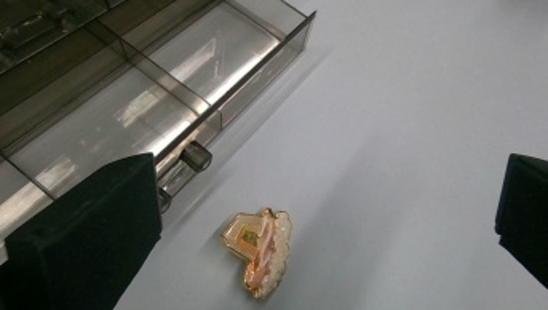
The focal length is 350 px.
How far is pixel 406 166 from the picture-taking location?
18.5cm

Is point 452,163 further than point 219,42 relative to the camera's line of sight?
No

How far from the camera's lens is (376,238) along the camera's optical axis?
166mm

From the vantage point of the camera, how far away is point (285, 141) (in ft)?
0.606

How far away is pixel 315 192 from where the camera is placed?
17.4 centimetres

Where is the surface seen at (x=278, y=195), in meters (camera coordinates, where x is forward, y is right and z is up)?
(0.171, 0.003, -0.020)

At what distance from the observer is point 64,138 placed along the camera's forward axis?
0.174 meters

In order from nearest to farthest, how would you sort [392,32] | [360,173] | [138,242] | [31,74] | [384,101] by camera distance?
[138,242], [31,74], [360,173], [384,101], [392,32]

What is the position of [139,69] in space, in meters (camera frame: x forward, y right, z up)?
(0.191, -0.072, 0.047)

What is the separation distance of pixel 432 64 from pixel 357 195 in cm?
11.1

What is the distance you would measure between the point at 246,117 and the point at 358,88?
0.232ft

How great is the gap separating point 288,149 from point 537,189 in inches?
4.85

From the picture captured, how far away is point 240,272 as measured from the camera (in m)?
0.154

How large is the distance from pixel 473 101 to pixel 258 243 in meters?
0.162

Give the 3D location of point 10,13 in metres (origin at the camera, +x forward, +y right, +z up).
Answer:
(0.125, -0.092, 0.050)

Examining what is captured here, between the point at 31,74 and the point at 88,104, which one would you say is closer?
the point at 31,74

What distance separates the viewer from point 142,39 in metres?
0.193

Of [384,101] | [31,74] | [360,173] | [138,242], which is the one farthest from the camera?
[384,101]

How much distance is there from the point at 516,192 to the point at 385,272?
0.314 feet

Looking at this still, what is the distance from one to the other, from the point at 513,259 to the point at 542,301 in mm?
21

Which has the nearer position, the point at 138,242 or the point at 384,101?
the point at 138,242

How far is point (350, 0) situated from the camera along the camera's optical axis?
0.239 meters

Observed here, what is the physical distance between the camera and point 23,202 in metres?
0.158
